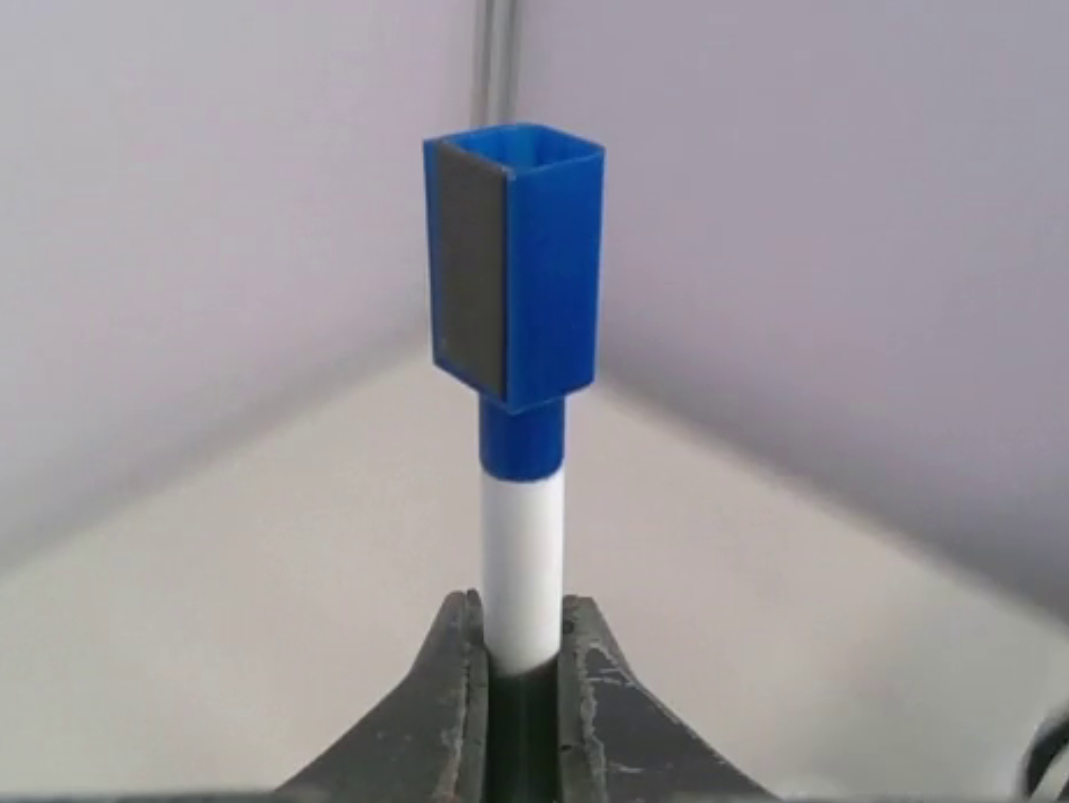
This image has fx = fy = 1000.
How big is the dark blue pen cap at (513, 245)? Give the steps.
True span ≈ 2.6 cm
Edges: (513, 126), (513, 410)
Apparent span = 410 − 126 = 284 px
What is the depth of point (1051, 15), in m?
0.635
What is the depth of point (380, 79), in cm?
82.8
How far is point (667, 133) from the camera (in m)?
0.840
